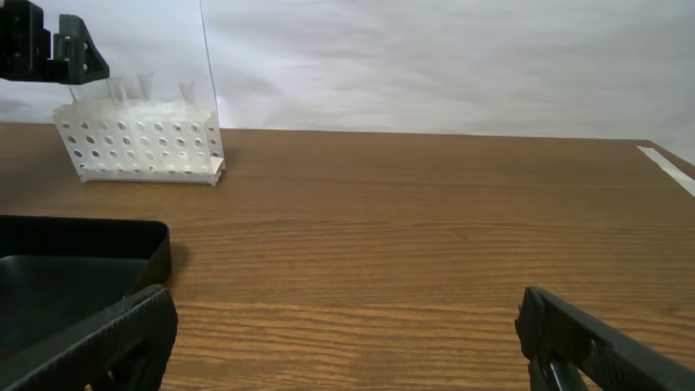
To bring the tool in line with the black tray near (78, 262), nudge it left.
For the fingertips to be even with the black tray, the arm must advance 0.16 metres.
